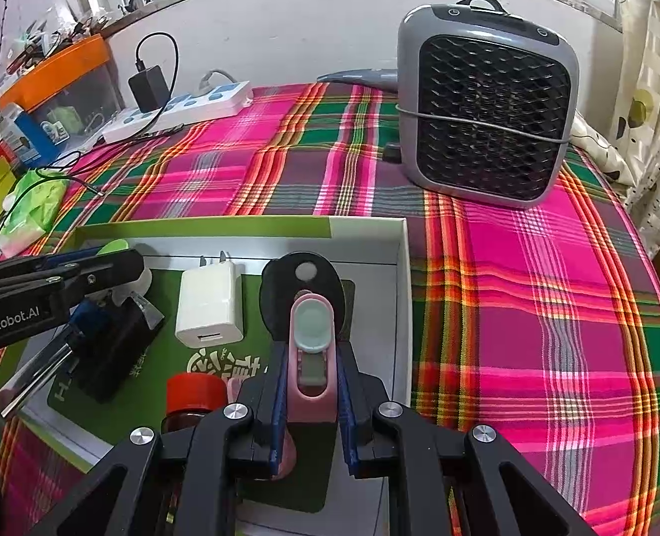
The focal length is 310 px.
Please estimate how far the red-capped bottle at (195, 392) lies from the black oval fob at (300, 282). No need to be exact.

~67 mm

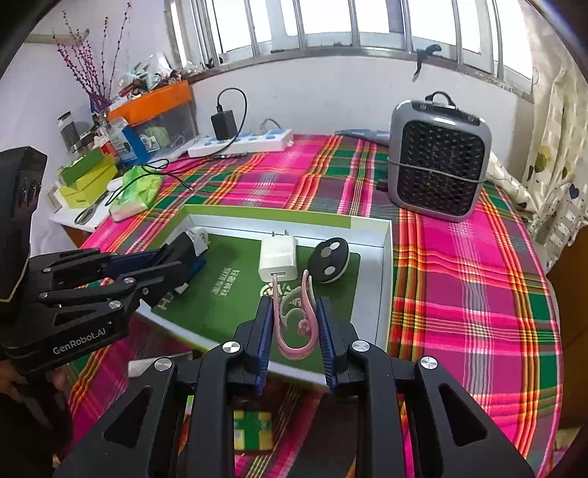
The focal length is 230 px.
Please estimate how far the plaid tablecloth at (478, 294) lies from the grey heater at (437, 158). No need to be exact.

~140 mm

